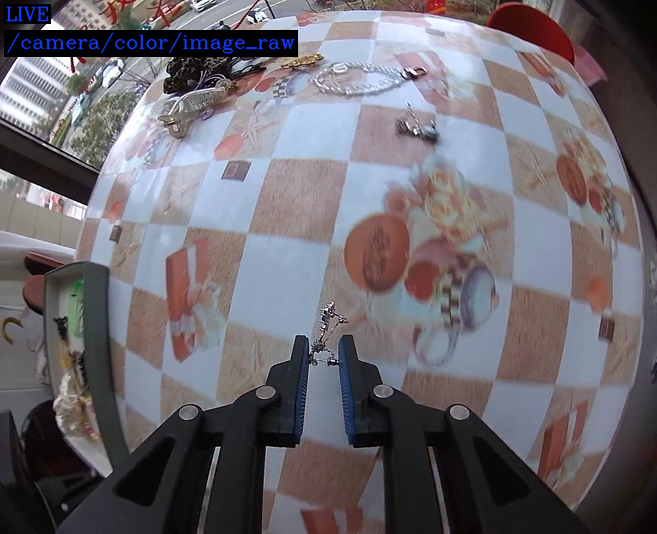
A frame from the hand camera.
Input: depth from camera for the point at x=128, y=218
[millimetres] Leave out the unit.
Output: 222
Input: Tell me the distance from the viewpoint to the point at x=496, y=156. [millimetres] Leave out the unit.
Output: 147
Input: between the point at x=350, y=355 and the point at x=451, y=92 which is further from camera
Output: point at x=451, y=92
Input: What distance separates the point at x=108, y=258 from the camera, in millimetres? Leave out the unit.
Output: 222
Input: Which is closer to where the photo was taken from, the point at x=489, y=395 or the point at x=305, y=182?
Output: point at x=489, y=395
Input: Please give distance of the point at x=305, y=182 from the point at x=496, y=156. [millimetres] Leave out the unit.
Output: 156
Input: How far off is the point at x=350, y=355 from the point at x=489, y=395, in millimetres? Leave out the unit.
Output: 113
